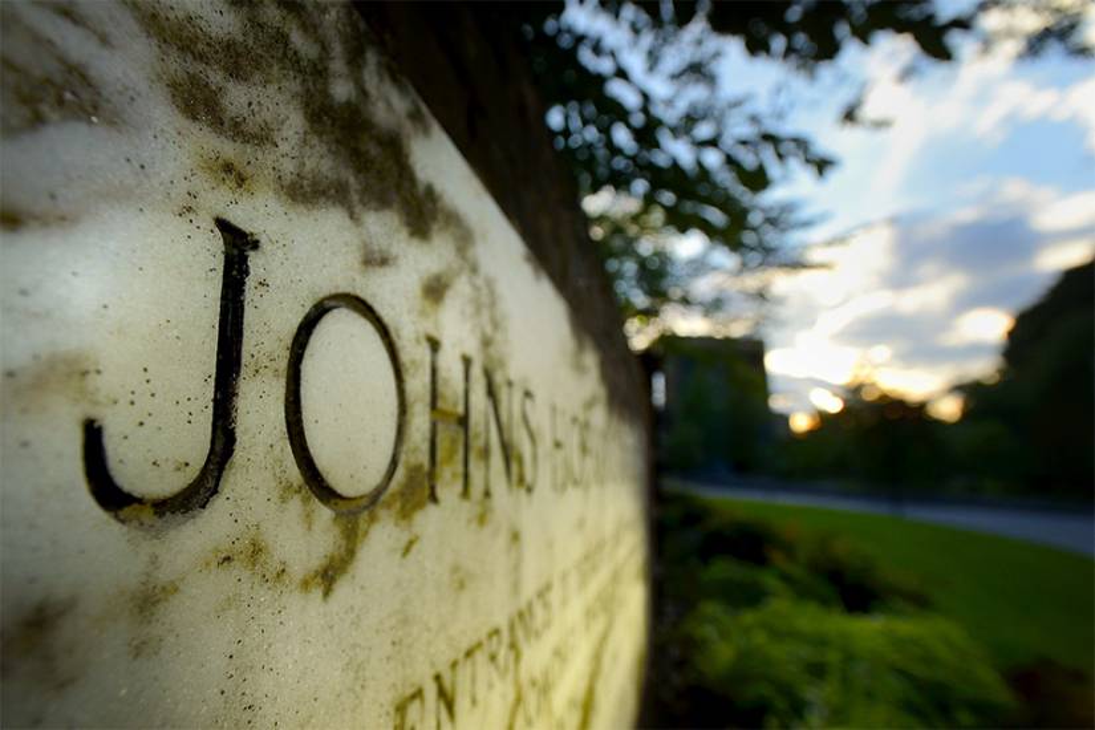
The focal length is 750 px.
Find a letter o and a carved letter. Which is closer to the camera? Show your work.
Letter o: pixel (299, 418), depth ≈ 37.4 cm
Carved letter: pixel (219, 404), depth ≈ 32.6 cm
Compare the depths: 32.6 < 37.4
Closer to the camera: carved letter
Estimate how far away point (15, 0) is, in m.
0.257
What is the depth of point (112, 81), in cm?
28.5
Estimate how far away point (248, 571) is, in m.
0.335
